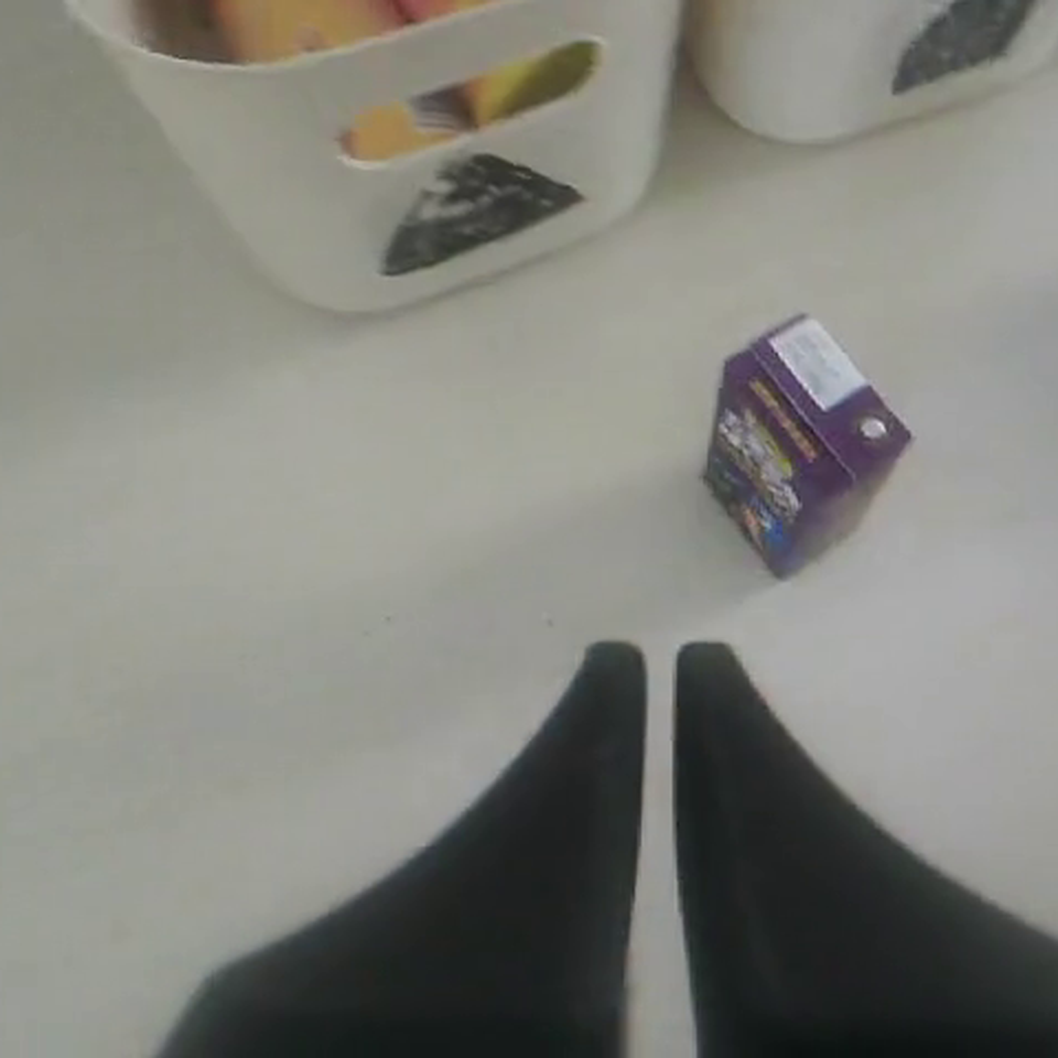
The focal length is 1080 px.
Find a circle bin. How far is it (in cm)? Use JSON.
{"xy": [801, 71], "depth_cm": 38.9}
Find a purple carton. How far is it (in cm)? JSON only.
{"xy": [807, 439], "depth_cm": 29.4}
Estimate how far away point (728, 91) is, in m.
0.42
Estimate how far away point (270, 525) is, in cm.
37.7
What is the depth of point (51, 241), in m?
0.42
